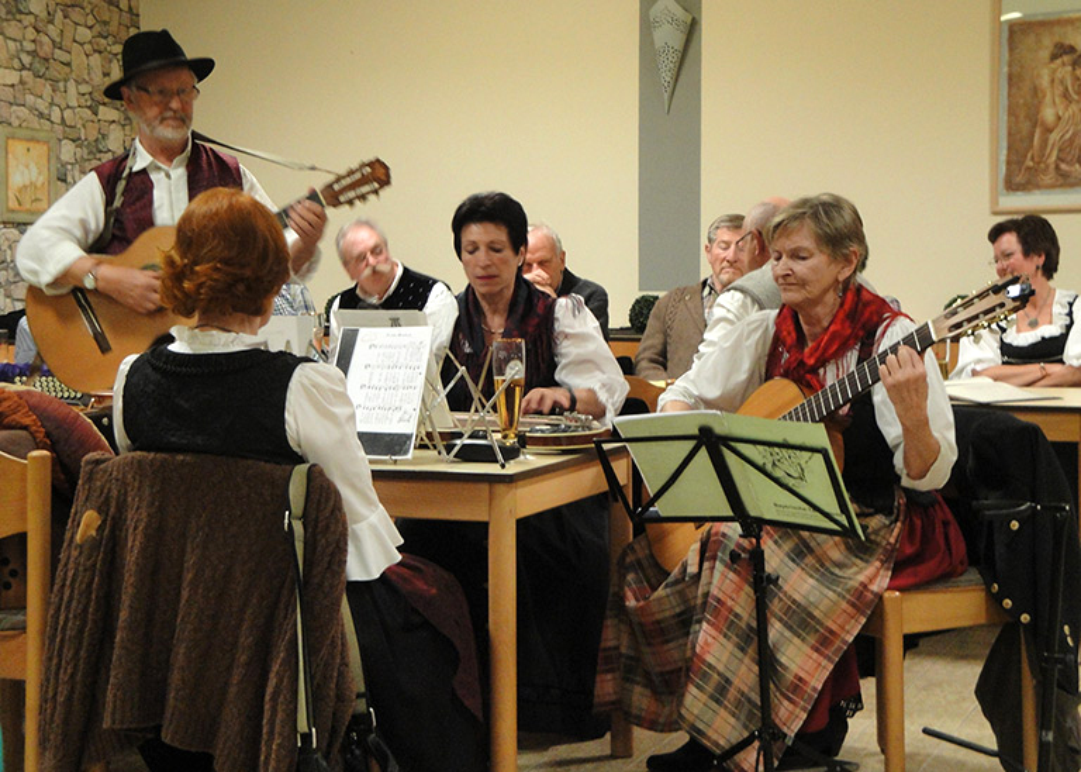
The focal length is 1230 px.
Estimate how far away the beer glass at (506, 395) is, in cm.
267.4
